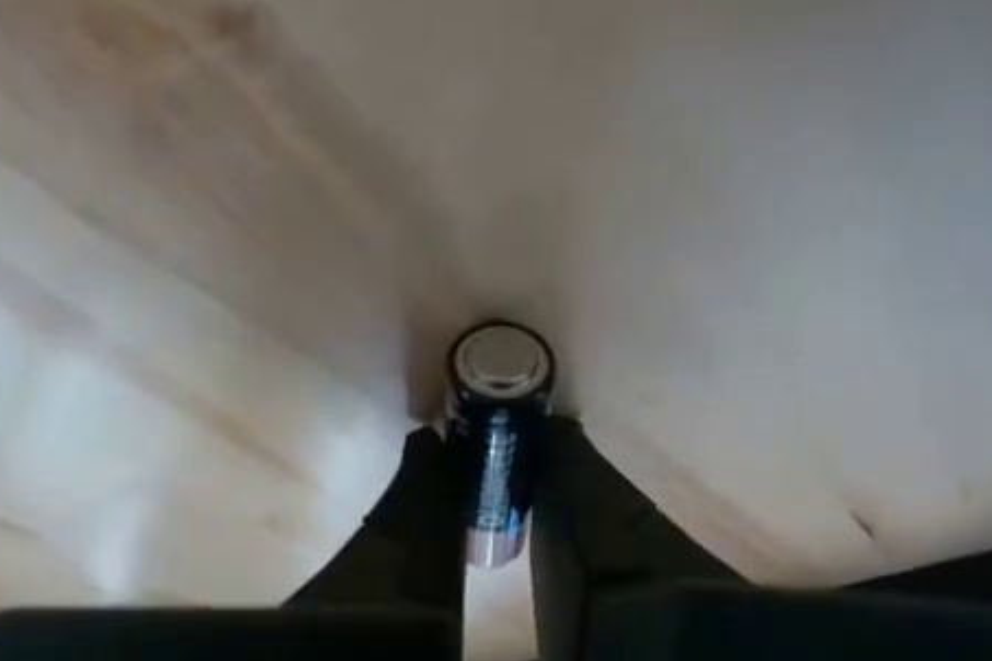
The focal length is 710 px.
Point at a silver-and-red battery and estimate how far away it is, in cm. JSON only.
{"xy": [502, 370], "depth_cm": 8.4}
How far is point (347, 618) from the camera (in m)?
0.04
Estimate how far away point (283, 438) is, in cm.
10.4
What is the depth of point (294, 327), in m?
0.09
